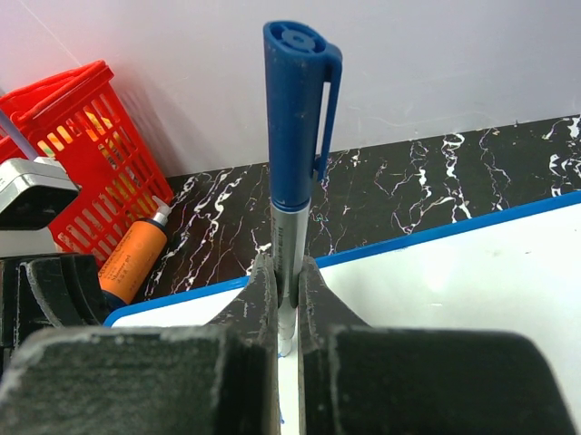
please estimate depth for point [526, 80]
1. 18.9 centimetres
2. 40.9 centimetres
2
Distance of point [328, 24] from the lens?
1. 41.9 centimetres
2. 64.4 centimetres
1
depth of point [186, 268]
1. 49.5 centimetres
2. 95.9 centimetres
1
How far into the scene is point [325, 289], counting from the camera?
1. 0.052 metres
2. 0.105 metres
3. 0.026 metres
2
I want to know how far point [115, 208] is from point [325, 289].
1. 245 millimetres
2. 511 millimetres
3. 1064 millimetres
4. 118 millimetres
2
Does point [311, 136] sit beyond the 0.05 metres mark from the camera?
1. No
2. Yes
2
